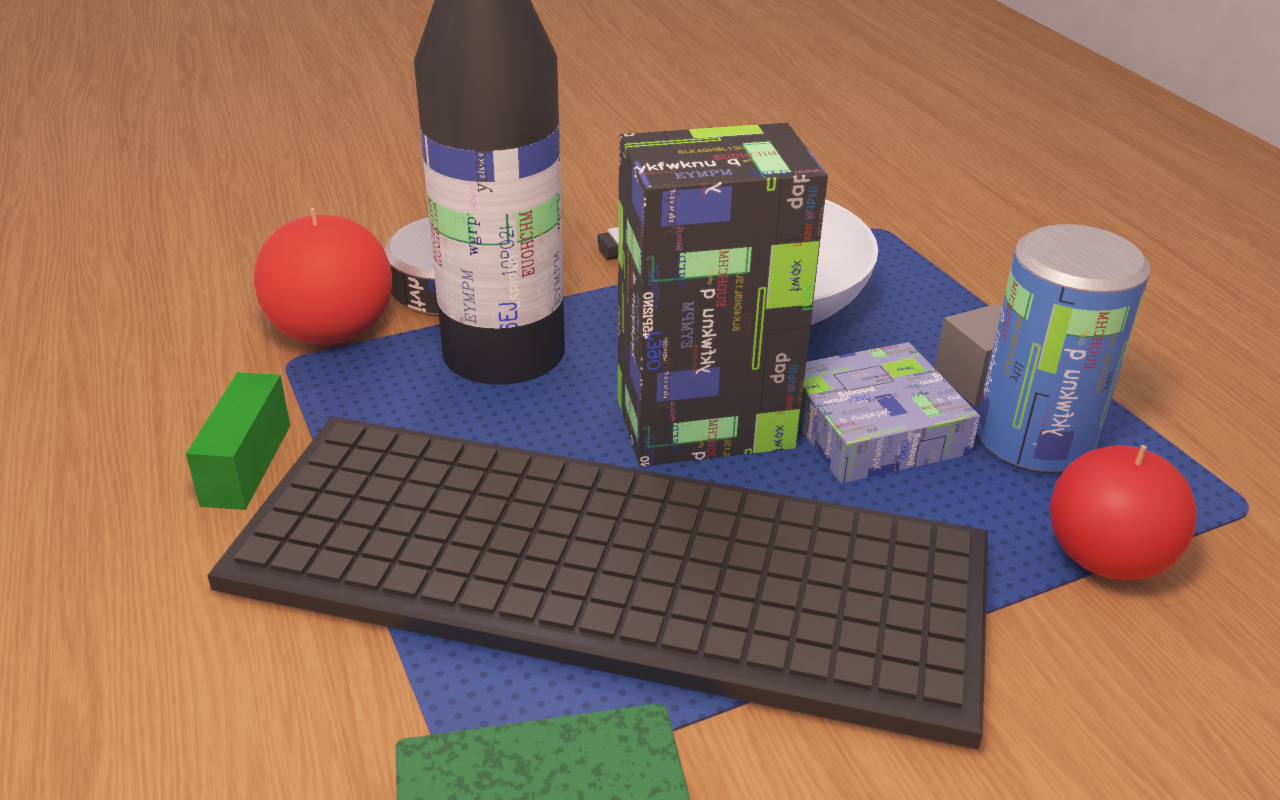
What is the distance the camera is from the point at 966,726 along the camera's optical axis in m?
0.498

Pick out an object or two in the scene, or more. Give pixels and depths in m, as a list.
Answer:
- box (715,288): 0.596 m
- can (1060,345): 0.604 m

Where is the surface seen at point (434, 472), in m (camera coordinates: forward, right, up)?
(0.621, -0.107, -0.038)

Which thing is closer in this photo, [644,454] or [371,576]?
[371,576]

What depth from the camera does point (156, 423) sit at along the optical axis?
0.682 m

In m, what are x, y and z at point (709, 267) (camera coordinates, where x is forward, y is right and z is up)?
(0.588, 0.034, 0.065)

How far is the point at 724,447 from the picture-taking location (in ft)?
2.156

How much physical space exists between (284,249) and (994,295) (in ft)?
1.521

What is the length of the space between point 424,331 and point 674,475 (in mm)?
210

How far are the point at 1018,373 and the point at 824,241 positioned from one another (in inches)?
8.88

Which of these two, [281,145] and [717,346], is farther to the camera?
[281,145]

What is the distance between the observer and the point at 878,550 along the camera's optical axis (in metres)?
0.578

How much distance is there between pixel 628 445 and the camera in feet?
2.196

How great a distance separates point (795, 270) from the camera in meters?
0.599

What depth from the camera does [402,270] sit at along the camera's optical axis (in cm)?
76.5

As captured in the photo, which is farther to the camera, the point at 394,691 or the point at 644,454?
the point at 644,454

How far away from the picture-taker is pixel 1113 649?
0.554 metres

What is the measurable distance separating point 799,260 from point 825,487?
12.7 cm
